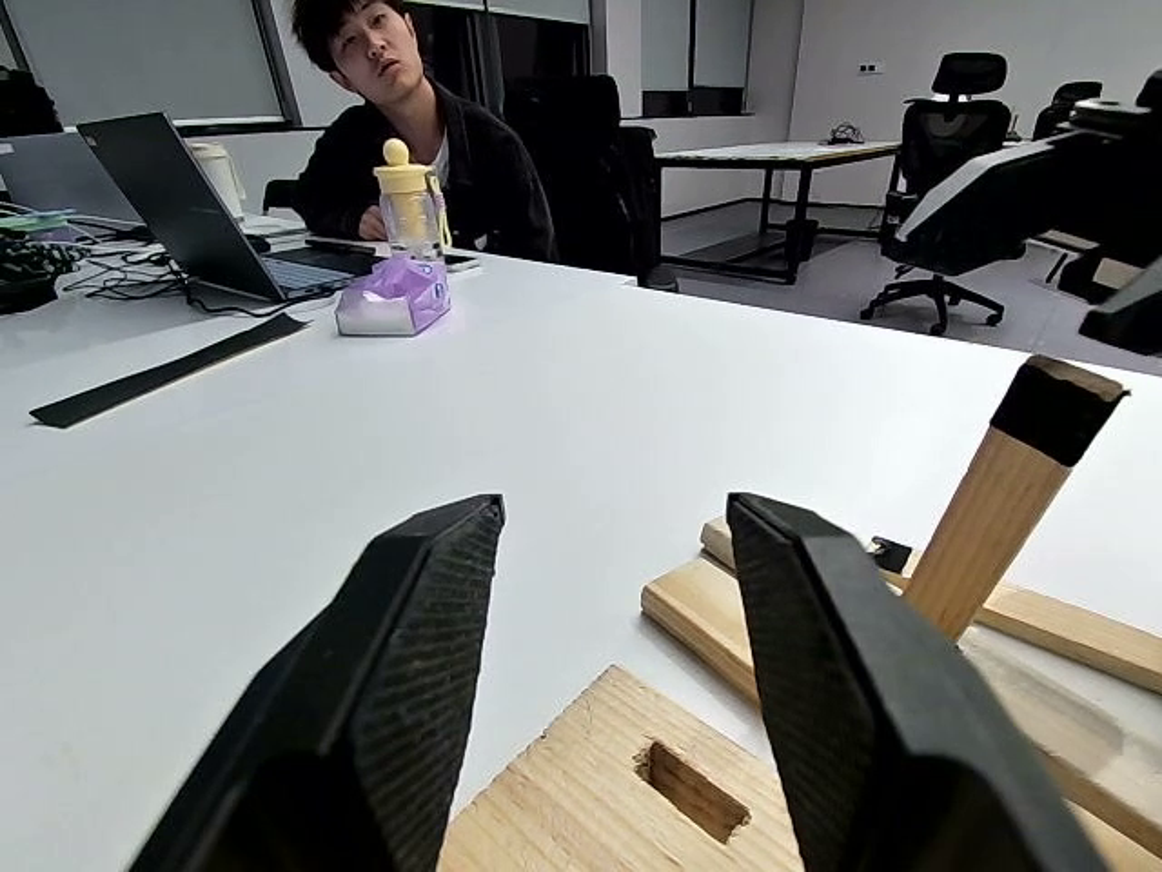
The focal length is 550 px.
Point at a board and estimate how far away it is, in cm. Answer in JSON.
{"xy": [1108, 771], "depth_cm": 19.4}
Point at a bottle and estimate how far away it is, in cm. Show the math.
Pixel: (409, 191)
Endpoints: (381, 207), (442, 196)
Span in pixels = sqrt((442 - 381)^2 + (207 - 196)^2) = 62 px
Real span ≈ 8.7 cm
Distance from the camera = focal length * real span / span in pixels = 550 * 8.7 / 62 = 77.2 cm
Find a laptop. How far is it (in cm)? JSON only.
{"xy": [211, 253], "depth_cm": 77.4}
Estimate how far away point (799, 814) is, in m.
0.072
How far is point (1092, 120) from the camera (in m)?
0.153
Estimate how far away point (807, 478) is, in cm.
36.4
